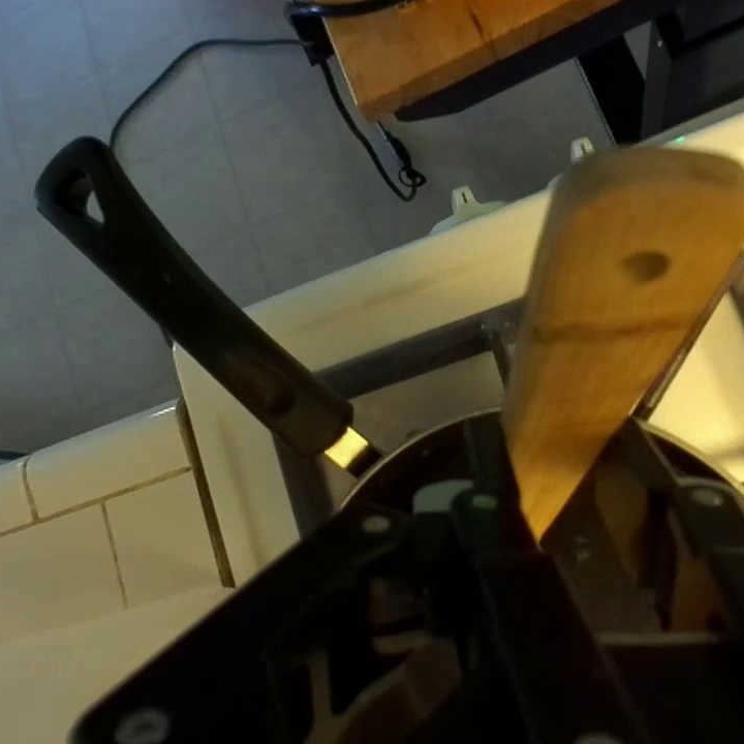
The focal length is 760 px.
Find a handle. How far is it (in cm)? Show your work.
Location: (128, 244)
Edges: (53, 158), (336, 442)
Apparent size = √((336 − 53)² + (442 − 158)²) = 401 px
Physical size ≈ 15.2 cm
Depth = focal length × physical size ÷ apparent size = 760 × 15.2 ÷ 401 = 28.8 cm
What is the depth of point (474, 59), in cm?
52.1
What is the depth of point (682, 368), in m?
0.372
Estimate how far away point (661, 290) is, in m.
0.111
